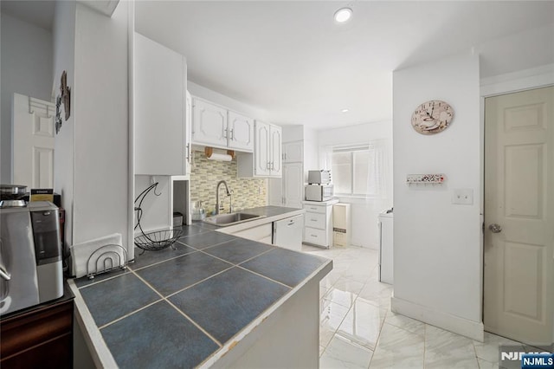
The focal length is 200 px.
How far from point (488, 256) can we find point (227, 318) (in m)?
2.43

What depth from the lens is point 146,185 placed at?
5.19 ft

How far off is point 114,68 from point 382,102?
10.2 ft

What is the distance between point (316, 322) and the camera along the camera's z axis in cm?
106

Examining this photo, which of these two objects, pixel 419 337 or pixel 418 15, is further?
pixel 419 337

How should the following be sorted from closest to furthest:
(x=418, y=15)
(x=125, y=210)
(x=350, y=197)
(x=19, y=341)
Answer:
(x=19, y=341) < (x=125, y=210) < (x=418, y=15) < (x=350, y=197)

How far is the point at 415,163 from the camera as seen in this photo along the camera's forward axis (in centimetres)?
195

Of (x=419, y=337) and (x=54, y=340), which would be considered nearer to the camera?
(x=54, y=340)

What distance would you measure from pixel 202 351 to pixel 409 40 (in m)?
2.28

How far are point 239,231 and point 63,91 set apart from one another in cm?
154

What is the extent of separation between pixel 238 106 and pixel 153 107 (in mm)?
1786

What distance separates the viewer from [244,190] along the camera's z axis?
3115 millimetres

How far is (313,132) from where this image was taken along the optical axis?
4.52 meters

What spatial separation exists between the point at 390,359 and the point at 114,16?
9.04 ft

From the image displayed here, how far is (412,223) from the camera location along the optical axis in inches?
77.9

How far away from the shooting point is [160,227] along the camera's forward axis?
1622mm

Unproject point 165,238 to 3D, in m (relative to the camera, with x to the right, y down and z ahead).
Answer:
(-0.80, 0.39, 1.46)

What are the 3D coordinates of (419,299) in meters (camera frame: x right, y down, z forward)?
(1.36, 1.10, 1.94)

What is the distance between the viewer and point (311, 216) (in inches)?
162

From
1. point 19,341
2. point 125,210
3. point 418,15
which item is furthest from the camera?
point 418,15

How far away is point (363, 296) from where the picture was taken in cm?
238

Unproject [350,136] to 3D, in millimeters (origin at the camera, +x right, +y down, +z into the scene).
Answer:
(1517, -996, 4203)
